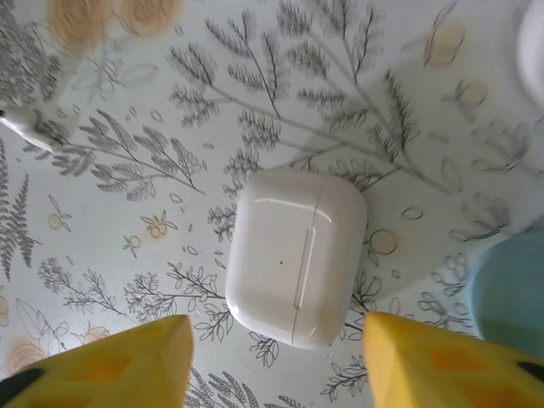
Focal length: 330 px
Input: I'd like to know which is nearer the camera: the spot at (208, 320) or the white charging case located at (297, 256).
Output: That would be the white charging case located at (297, 256).
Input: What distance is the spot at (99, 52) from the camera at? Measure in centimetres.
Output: It's roughly 15.3 cm from the lens.
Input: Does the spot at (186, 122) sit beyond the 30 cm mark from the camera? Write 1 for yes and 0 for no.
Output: 0
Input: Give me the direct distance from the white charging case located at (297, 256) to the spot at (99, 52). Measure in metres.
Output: It's about 0.134 m.
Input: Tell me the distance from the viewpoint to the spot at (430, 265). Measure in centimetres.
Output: Roughly 11.1 cm.
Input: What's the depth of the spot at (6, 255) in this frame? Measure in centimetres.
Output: I'd estimate 18.4 cm.
